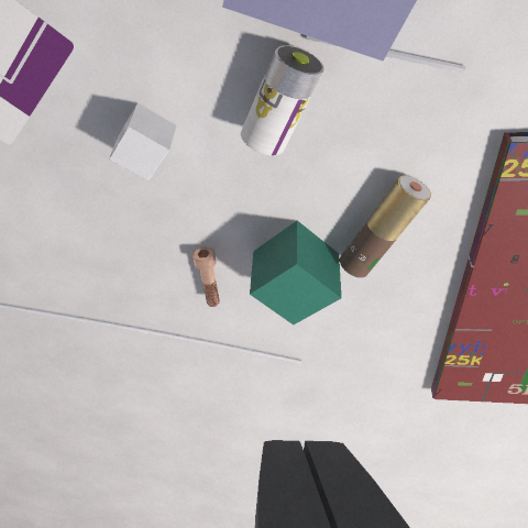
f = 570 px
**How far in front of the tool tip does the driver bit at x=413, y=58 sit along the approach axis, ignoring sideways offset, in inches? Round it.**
That'd be 8in.

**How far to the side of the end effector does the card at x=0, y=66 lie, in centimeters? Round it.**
13cm left, roughly.

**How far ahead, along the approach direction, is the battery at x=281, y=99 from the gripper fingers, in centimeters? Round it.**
20cm forward.

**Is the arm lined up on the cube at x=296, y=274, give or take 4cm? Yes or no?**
No

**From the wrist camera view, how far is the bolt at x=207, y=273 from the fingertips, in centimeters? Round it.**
I'd put it at 29cm.

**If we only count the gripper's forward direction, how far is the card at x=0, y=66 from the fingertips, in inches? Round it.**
I'd say 10in.

